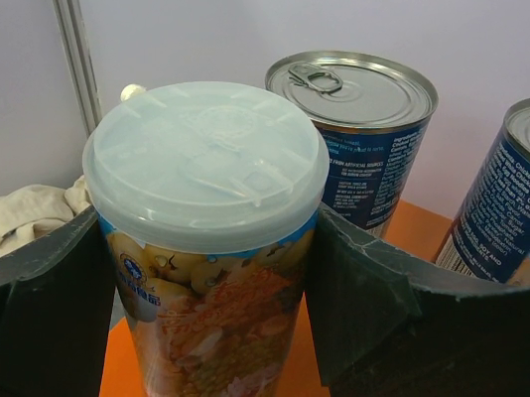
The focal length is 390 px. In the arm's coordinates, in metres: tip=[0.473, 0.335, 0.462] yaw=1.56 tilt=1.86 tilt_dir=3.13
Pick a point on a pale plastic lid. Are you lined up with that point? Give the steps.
Pale plastic lid: pixel (198, 168)
Spot straight below the gripper: (210, 203)
Error right in the image ≈ -0.003 m
Error up in the image ≈ -0.037 m, after correcting for the viewing angle (in raw pixels, the point is above the landing spot)
Image right, in the arm's axes = (cos(yaw), sin(yaw)) = (cos(1.56), sin(1.56)) = (0.011, 1.000)
Image up, in the arm's axes = (-sin(yaw), cos(yaw)) = (-1.000, 0.011)
Move = error right × image right + error up × image up = -0.003 × (0.011, 1.000) + (-0.037) × (-1.000, 0.011) = (0.037, -0.003) m
Target = tip + move = (0.473, 0.335) + (0.037, -0.003) = (0.510, 0.332) m
Length of the move = √(0.037² + (-0.003)²) = 0.037 m
Lined up (within 0.02 m)? 0.037 ≥ 0.02, so no
